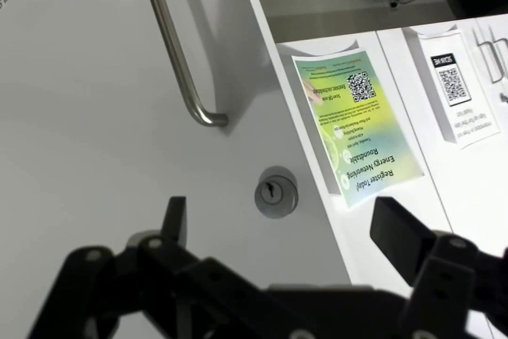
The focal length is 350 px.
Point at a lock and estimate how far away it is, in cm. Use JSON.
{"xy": [276, 193], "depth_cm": 18.0}
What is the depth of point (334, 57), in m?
0.677
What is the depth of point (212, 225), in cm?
20.6
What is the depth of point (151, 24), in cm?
21.8
